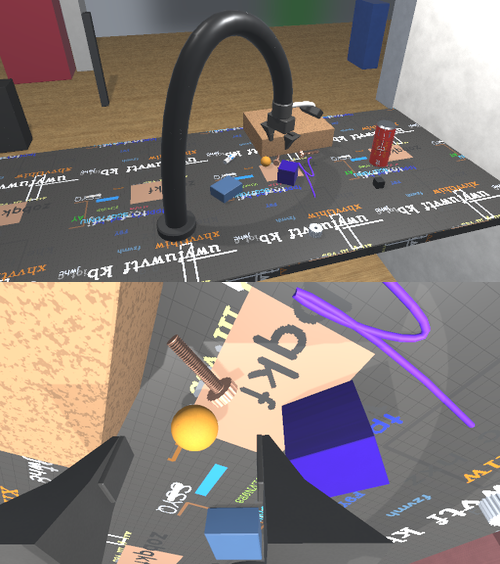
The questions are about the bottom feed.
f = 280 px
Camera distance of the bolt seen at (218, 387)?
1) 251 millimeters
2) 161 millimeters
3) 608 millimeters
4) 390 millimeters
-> 2) 161 millimeters
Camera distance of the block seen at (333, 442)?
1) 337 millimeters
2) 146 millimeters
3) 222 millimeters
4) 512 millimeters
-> 2) 146 millimeters
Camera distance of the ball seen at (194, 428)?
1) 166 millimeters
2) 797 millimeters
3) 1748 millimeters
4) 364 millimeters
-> 1) 166 millimeters
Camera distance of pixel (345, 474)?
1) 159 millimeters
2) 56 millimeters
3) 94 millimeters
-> 1) 159 millimeters
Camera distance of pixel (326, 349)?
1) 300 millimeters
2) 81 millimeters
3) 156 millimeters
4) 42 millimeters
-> 3) 156 millimeters
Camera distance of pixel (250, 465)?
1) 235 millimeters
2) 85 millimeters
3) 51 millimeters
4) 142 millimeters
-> 1) 235 millimeters
